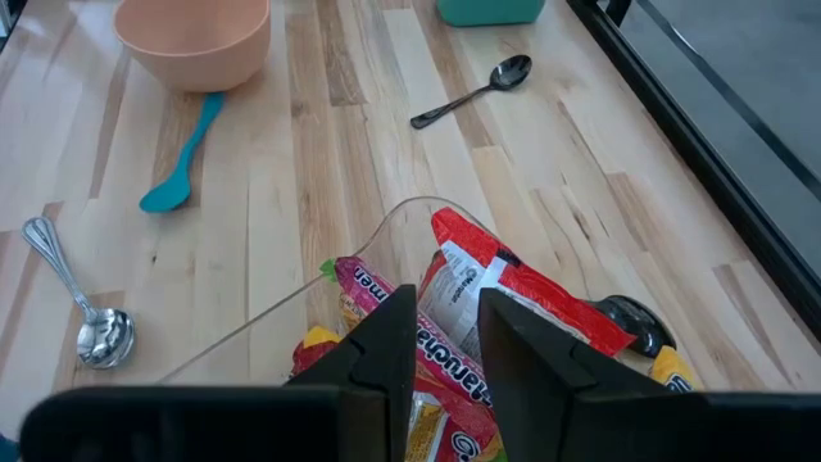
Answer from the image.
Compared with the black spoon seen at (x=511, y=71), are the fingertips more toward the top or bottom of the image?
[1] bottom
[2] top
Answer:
[1]
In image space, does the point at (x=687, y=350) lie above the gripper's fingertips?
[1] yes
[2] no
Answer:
[2]
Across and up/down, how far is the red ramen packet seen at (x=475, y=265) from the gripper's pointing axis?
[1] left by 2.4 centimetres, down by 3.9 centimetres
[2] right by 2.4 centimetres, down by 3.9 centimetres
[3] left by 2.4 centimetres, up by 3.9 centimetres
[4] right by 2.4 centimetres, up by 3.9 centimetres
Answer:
[2]
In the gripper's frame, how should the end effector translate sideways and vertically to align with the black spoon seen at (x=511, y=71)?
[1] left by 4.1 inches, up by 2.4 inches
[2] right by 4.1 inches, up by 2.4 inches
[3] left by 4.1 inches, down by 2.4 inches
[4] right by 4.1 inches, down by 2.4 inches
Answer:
[2]
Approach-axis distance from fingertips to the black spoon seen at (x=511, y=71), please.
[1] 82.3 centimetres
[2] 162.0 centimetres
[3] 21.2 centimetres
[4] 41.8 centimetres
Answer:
[4]
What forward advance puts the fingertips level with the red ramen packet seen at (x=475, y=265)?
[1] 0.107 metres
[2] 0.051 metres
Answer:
[1]
